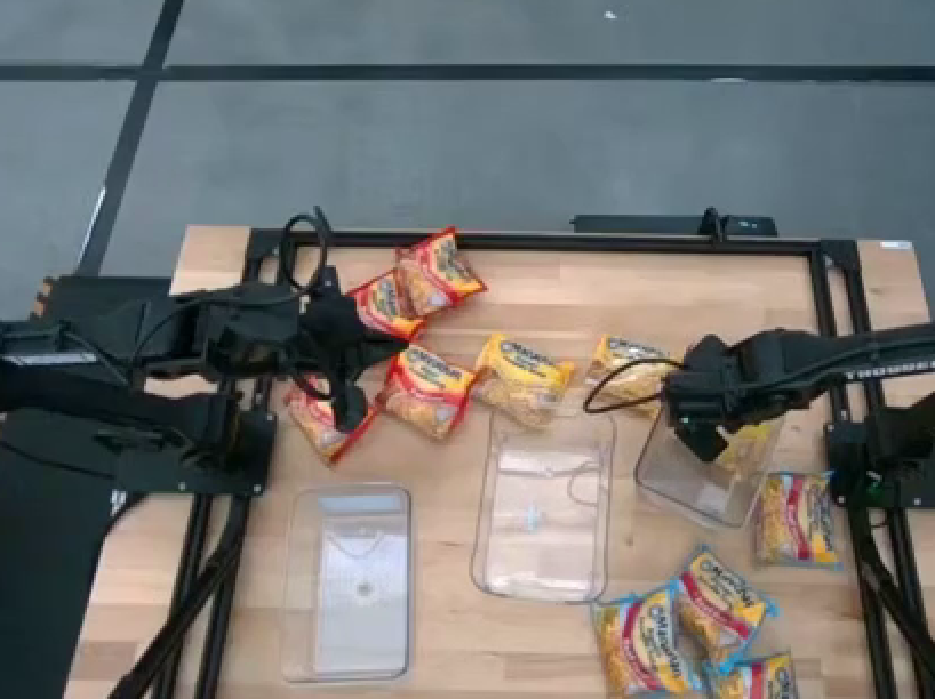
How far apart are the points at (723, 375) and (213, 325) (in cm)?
50.9
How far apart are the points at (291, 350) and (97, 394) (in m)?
0.284
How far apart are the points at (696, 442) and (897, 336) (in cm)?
27.9
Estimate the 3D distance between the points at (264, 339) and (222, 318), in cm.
4.2
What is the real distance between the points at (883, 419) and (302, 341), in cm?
69.3
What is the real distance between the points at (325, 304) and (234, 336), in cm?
9.7
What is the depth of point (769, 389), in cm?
70.7
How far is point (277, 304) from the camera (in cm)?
66.4
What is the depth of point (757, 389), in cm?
71.3
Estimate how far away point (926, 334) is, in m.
0.676
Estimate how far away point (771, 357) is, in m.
0.717
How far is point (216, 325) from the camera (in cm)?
66.6
